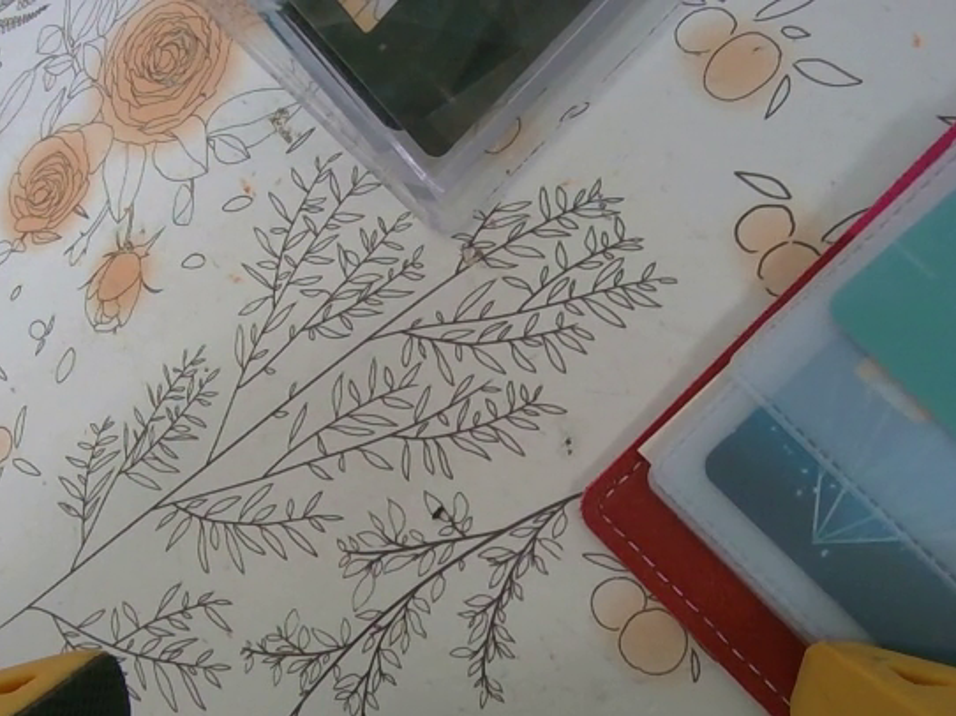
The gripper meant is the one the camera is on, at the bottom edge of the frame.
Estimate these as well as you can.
- Would the tool's pointing direction hit within 4 centimetres of the teal credit card?
- No
- If we only count the gripper's forward direction, how far is the teal credit card from the fingertips? Answer in a sentence.
- That'd be 2.0 centimetres.
